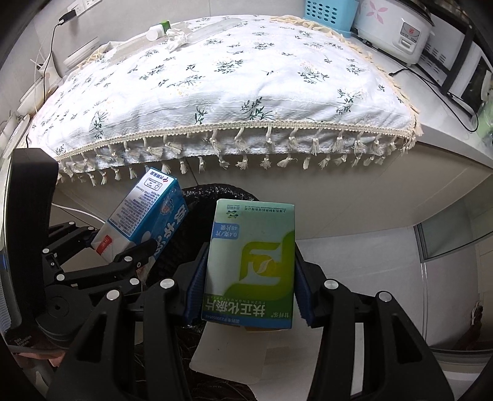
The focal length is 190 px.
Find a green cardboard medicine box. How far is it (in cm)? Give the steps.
Location: (250, 263)
Edge pixels: (207, 261), (294, 267)
Size in pixels = sqrt((294 - 207)^2 + (267 - 261)^2) = 87 px
True size: about 4.6 cm
Distance = focal length * true size / size in pixels = 190 * 4.6 / 87 = 10.0 cm
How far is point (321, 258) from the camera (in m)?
0.92
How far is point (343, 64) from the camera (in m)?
0.22
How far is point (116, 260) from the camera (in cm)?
12.0
